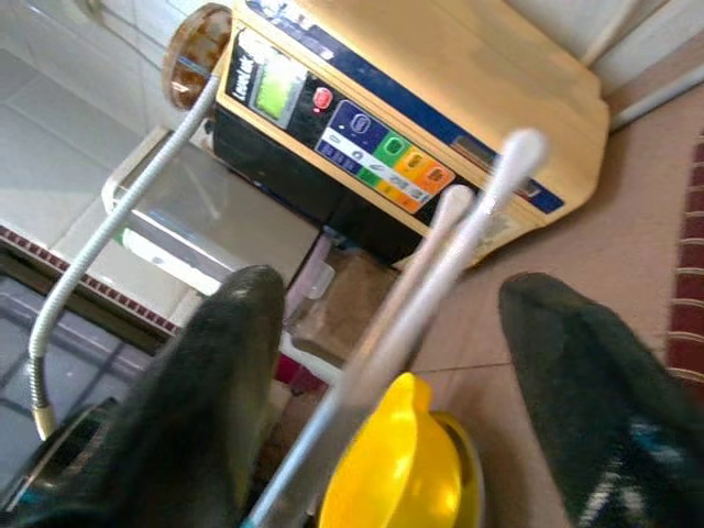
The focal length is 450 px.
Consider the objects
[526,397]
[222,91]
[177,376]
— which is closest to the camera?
[177,376]

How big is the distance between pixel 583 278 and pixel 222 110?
0.319m

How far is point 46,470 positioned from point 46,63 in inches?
31.92

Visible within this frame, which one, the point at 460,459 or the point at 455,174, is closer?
the point at 460,459

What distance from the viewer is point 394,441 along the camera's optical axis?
1.038 feet

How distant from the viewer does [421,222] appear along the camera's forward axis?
0.387 m

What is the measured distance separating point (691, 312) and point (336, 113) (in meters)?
0.250

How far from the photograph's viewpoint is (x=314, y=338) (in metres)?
0.448

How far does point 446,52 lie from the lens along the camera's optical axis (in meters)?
0.287

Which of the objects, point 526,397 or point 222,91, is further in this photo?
point 222,91

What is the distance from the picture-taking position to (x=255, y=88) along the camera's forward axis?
344 millimetres

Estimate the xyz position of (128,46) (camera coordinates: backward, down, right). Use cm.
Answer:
(-67.2, -32.8, -33.9)

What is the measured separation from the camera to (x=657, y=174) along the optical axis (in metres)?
0.287

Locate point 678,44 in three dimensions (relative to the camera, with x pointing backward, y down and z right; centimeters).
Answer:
(-33.7, -16.7, 25.5)

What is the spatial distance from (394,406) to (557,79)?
270 millimetres

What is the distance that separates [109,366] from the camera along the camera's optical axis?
106.6 centimetres

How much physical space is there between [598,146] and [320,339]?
0.295m

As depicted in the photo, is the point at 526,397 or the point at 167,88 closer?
the point at 526,397

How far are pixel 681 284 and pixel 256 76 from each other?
0.306 metres

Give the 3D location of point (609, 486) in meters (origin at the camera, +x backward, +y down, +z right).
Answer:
(-0.061, 0.032, 0.037)

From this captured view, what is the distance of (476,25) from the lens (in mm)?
309

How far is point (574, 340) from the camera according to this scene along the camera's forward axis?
7.1 centimetres

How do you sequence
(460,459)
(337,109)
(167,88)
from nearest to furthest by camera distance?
(460,459) < (337,109) < (167,88)
